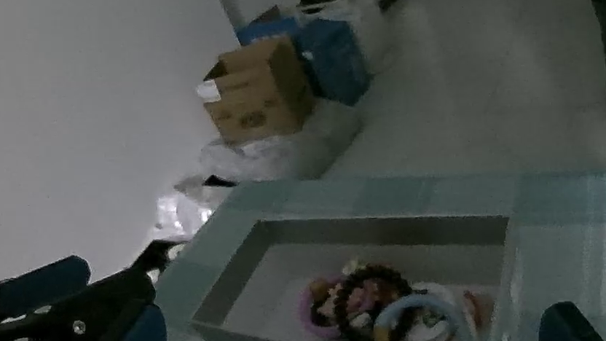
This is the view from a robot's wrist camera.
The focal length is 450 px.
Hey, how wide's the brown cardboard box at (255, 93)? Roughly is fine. 29 cm, roughly.
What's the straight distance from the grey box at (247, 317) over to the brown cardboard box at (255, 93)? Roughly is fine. approx 96 cm
